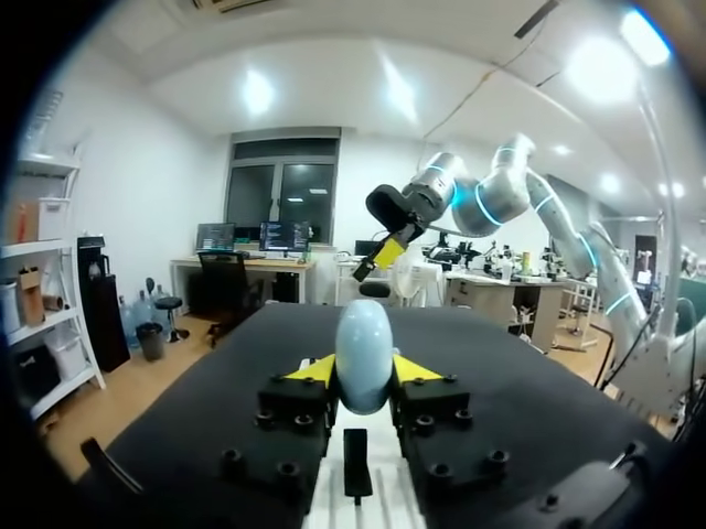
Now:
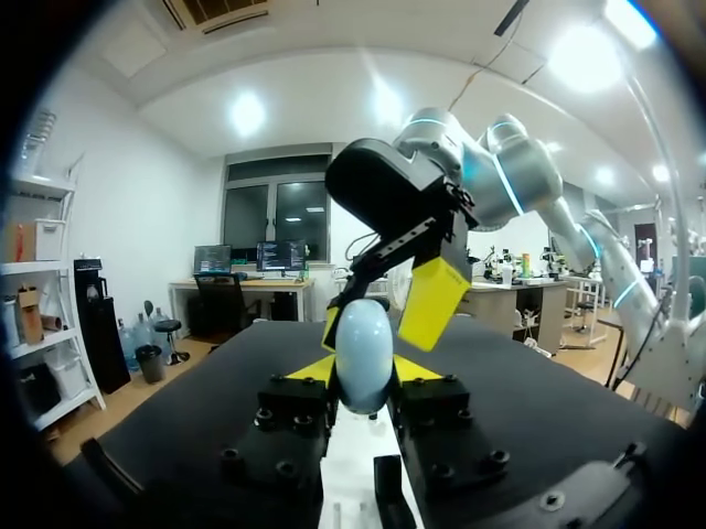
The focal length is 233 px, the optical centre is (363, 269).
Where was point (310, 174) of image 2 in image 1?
[317, 157]
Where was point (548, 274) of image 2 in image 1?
[546, 274]
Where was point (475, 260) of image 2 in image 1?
[476, 254]
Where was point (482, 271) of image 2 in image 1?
[482, 265]
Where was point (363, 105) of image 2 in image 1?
[376, 92]
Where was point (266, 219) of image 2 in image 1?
[270, 199]
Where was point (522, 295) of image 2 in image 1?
[519, 292]
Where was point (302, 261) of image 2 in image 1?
[305, 243]
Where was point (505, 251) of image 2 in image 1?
[506, 247]
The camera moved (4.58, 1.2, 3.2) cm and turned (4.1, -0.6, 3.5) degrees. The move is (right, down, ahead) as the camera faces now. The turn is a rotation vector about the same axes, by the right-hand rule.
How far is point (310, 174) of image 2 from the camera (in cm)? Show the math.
In image 1: (317, 157)
Lens distortion: too large to triangulate
Depth by eye ≈ 281.9 cm
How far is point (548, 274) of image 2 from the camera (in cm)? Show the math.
In image 1: (546, 274)
Lens distortion: too large to triangulate
Depth by eye ≈ 155.4 cm
